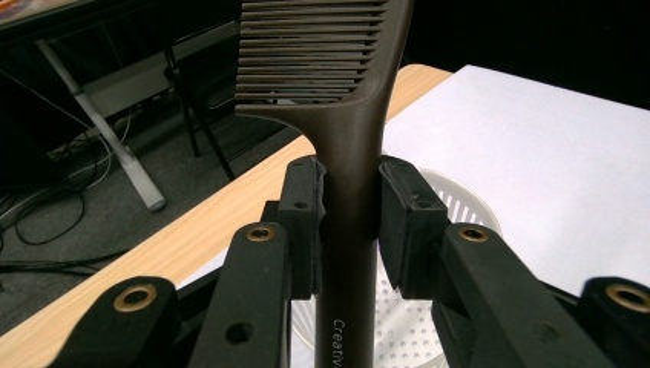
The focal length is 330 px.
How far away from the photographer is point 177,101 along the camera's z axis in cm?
193.6

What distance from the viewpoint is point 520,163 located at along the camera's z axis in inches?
13.85

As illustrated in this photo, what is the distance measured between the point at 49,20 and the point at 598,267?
3.289ft

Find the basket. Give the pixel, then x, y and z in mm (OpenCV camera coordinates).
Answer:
(480,212), at (96, 17, 205)

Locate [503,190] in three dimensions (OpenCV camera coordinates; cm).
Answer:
(17.8, 0.7, 33.0)

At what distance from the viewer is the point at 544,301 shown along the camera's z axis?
2.11 inches

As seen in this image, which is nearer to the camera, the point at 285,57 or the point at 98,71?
the point at 285,57

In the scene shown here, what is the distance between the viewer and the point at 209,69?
3.760 ft

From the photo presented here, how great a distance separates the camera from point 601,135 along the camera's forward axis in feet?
1.191

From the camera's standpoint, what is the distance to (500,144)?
374 millimetres

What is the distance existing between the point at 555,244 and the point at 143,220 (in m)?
1.389

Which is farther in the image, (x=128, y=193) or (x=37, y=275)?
(x=128, y=193)

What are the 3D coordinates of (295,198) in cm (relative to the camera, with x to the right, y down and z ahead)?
(-0.7, 0.3, 8.1)

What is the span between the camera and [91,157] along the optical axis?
1.664 m

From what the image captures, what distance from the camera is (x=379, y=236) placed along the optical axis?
102 millimetres

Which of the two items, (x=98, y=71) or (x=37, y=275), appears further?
(x=98, y=71)

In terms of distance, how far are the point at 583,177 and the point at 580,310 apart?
338 mm

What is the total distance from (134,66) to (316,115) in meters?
1.556

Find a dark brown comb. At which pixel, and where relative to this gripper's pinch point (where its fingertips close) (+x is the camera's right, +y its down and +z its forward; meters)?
(348,154), offset (-0.003, -0.011, -0.015)
